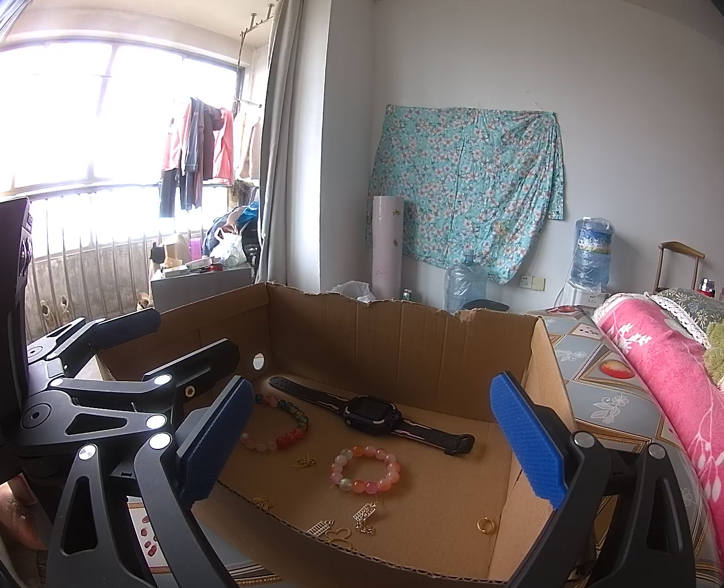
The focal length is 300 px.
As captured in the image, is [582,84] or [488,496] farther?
[582,84]

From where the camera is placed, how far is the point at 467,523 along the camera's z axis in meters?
0.176

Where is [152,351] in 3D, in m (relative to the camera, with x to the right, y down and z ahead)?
(-0.210, 0.056, 0.244)

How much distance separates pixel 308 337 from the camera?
0.393 metres

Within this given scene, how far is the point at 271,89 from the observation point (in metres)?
1.842

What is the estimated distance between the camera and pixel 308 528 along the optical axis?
17.8 centimetres

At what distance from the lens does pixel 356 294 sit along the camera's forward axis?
2.374 meters

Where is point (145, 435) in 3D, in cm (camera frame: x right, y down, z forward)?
(-7.5, 4.8, 7.5)

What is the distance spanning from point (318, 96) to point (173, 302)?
170.6cm

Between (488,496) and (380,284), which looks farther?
(380,284)

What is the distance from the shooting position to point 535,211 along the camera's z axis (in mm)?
1952

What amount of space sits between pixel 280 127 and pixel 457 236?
64.44 inches

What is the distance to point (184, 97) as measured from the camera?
2007 millimetres

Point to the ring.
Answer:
(484, 526)

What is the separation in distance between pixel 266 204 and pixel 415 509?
216.1cm

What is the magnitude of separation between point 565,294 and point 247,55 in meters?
4.205

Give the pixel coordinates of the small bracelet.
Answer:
(366, 470)

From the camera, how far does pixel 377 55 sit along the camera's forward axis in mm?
2240

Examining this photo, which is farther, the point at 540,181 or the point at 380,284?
the point at 380,284
